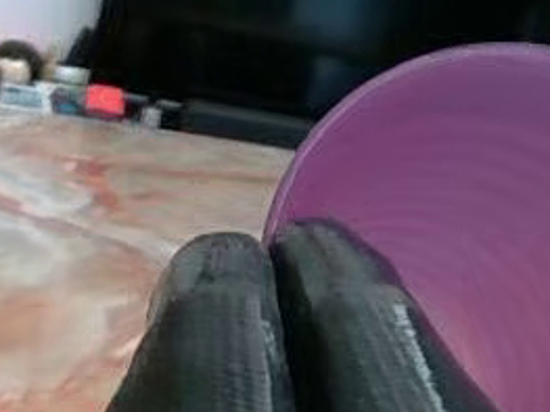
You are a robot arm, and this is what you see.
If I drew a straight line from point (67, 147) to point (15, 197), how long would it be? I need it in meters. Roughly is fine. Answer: About 0.17m.
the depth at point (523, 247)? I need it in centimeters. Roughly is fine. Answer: Around 15cm.
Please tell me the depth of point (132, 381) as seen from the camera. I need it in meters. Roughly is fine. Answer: It's roughly 0.07m from the lens.
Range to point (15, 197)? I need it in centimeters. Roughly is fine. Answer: Depth: 64cm.
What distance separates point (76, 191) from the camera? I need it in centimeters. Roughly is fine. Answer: Approximately 69cm.
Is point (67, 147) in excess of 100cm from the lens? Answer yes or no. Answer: No.
